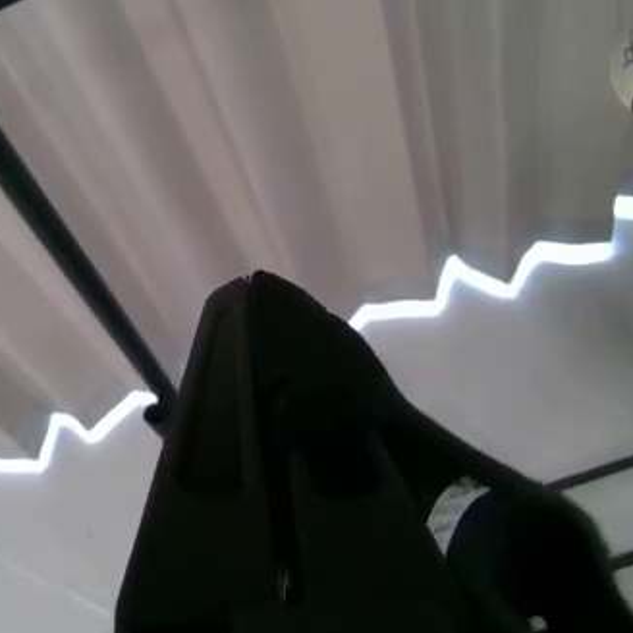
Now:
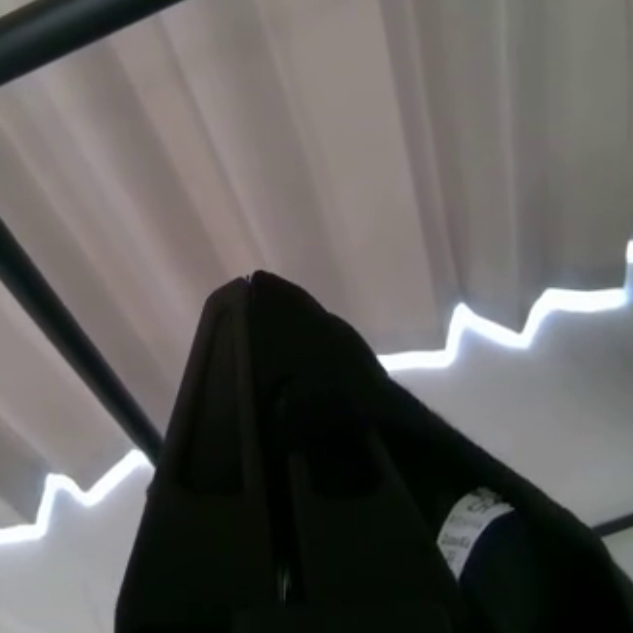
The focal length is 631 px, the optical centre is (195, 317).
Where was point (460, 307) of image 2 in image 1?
[451, 259]
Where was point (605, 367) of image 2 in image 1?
[592, 322]
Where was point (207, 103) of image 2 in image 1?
[206, 53]
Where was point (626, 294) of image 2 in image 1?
[613, 248]
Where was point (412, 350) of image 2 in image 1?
[403, 299]
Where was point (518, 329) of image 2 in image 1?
[507, 280]
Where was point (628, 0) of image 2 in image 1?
out of view
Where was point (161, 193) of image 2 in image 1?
[161, 143]
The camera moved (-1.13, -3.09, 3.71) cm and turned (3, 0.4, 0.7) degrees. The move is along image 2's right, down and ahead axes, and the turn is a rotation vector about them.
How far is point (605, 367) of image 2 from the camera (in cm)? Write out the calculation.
Same point in image 1: (592, 322)
Lens distortion: small
Corrected for the turn = (592, 322) rotated by (-3, -0.4, -0.7) degrees = (587, 350)
Disparity in x = 587 - 605 = -18 px
Pixels from centre = 587 - 195 = 392 px
Depth = (focal length · move right - pixels from centre · move ahead) / disparity = (631 · (-1.13) - 392 · 3.71) / (-18) = (-713.03 - 1454.32) / (-18) = -2167.35 / (-18) = 120.4 cm
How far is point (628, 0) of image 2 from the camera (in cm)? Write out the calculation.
Same point in image 1: out of view, so can't triangulate
Depth by eye ≈ 89.7 cm
